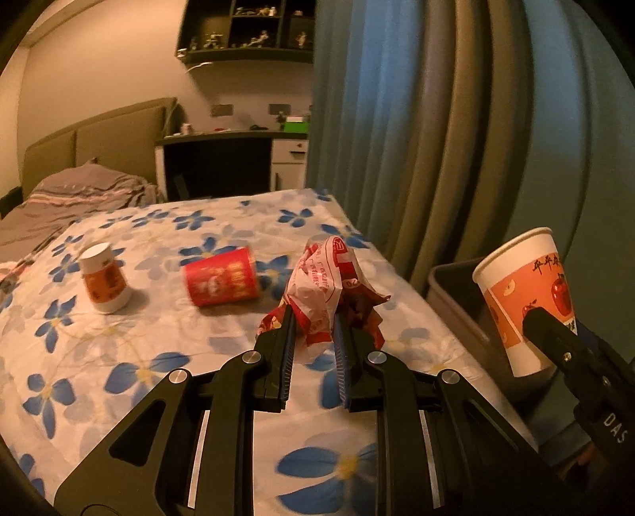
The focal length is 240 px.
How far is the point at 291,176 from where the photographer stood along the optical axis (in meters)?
1.402

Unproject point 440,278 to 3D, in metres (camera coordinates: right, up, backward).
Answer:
(0.187, -0.038, -0.323)

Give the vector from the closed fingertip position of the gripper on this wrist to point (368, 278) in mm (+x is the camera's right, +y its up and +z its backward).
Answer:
(79, -3, -220)

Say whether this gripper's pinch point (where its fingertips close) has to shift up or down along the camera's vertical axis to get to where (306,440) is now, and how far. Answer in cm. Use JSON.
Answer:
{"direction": "down", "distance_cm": 11.3}

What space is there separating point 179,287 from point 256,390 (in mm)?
280

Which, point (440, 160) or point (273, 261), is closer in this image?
point (273, 261)

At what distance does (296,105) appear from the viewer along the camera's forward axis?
1.683 metres

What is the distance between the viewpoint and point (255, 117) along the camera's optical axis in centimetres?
165.0

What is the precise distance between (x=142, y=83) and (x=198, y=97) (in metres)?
0.536

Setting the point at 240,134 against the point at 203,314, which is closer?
the point at 203,314

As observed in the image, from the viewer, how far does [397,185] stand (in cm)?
57.6

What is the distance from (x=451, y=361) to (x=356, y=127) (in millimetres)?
743

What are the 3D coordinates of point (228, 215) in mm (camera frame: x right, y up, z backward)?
(-194, 84, -521)

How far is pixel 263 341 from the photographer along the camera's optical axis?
3.57 inches

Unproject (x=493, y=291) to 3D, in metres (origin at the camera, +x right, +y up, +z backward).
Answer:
(0.108, -0.023, -0.115)

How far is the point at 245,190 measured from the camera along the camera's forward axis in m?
1.477

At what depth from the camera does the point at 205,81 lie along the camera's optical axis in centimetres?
136.9

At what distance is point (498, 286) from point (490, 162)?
348mm

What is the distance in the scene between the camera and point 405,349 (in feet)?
0.783

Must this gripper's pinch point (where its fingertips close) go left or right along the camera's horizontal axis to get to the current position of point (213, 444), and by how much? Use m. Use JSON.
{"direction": "left", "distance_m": 0.024}

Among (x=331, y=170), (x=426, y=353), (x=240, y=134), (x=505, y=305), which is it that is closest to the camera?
(x=505, y=305)

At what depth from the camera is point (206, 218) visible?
50.0cm

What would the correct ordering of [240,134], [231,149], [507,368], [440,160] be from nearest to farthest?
[507,368], [440,160], [240,134], [231,149]

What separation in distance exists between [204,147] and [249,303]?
4.790 ft

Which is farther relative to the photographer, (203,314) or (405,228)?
(405,228)

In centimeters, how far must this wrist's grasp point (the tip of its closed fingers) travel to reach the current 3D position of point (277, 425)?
11.3

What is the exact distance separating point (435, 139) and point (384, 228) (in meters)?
0.284
